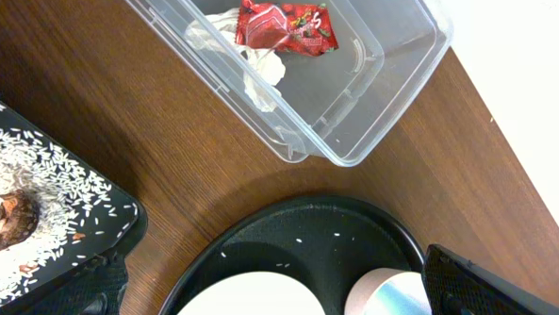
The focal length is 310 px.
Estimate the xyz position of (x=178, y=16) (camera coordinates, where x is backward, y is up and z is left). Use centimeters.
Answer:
(-27.4, 12.8, 9.1)

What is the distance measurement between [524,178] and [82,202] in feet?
2.052

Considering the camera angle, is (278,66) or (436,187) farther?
(436,187)

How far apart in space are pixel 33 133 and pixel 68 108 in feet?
0.108

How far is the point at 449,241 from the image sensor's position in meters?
0.443

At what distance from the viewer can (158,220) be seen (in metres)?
0.293

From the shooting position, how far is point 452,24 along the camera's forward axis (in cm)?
28.8

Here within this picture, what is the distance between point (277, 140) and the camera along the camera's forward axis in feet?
1.102

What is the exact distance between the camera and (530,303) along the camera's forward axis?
0.200 feet

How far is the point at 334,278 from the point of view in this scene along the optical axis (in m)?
0.365

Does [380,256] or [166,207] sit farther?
[380,256]

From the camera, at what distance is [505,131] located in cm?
47.7

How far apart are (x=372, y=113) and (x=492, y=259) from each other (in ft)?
1.211

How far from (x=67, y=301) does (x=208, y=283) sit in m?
0.258

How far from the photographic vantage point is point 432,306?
92mm

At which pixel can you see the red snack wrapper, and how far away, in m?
(285, 26), 0.303 m

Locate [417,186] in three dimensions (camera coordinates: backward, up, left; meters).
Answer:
(-0.418, -0.039, -0.188)

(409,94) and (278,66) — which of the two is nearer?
(409,94)
